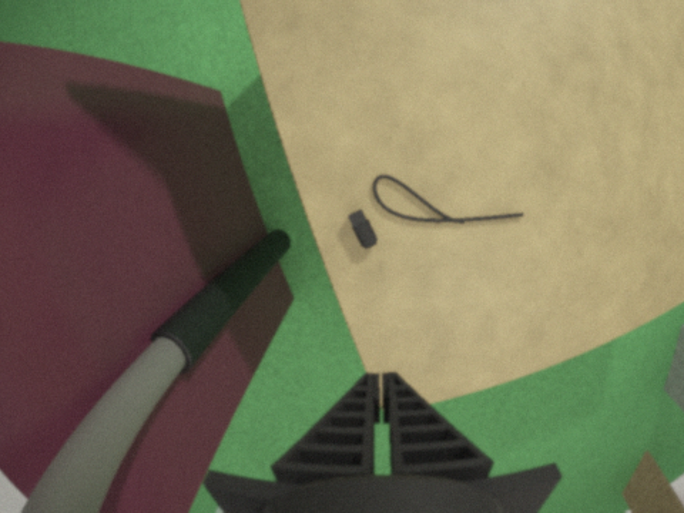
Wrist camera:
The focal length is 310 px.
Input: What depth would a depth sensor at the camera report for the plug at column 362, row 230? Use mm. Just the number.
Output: 364
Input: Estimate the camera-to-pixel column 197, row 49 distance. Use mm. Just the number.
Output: 888
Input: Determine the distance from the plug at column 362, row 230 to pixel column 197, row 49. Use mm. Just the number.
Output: 1050
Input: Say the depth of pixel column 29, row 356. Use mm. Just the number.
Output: 234
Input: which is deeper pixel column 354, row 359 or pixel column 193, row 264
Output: pixel column 354, row 359
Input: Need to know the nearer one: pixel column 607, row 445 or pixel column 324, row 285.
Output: pixel column 324, row 285
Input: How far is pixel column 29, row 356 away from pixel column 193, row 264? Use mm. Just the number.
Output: 420
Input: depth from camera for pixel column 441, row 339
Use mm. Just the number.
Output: 417
